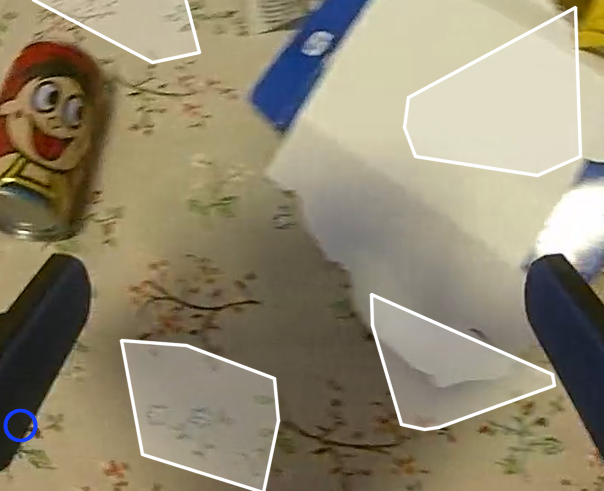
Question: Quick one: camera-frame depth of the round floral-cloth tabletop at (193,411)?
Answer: ~20.4 cm

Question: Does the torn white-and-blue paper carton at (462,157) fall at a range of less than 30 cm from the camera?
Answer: Yep

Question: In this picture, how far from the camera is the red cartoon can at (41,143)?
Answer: ~19.5 cm

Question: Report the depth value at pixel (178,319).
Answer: ~21.8 cm

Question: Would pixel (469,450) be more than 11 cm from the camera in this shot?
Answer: Yep

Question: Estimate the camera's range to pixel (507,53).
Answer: ~20.4 cm

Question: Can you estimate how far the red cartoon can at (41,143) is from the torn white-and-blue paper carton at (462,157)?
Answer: ~17.6 cm

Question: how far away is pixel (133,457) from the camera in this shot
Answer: ~19.4 cm

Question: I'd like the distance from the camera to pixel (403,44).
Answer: ~21.5 cm

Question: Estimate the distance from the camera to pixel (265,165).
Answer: ~24.9 cm

